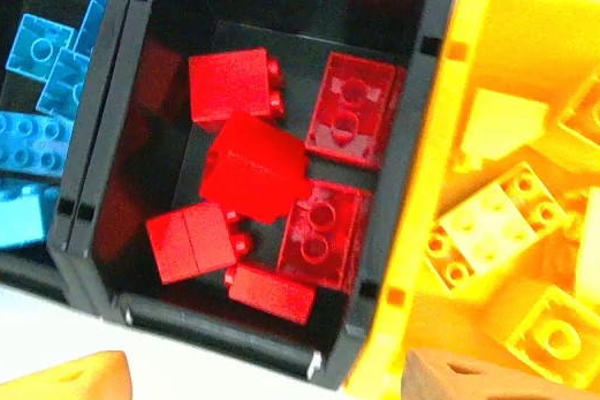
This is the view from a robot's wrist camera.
> To carry something from the red lego located at (x=233, y=81) over to the yellow-orange lego located at (x=532, y=92), which direction in the camera image does the arm travel, right or left?
right
> Does moving the yellow-orange lego located at (x=532, y=92) a short way to the left in the image take it farther from the red lego located at (x=233, y=81)?
no
> Should someone behind the camera, looking the same way, grab the blue brick located at (x=40, y=36) with their left or right hand if they want to reach across their body?
right
> Swiping the blue brick located at (x=40, y=36) away from the gripper: right or left, from the camera's view?
left
